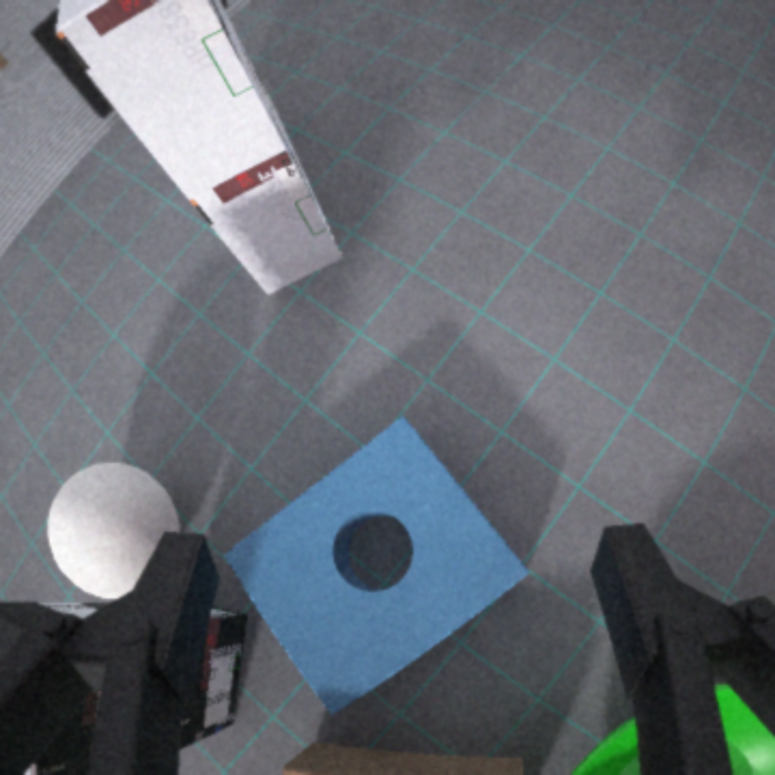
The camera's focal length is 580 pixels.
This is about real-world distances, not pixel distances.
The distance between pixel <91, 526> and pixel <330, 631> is 2.9 in.
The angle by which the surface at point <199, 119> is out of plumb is 0 degrees.
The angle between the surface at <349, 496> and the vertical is 90 degrees.
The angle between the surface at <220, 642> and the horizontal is 90 degrees.
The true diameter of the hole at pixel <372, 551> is 0.9 in.
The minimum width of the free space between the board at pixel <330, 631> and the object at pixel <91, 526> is 0.7 in.
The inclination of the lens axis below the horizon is 69 degrees.
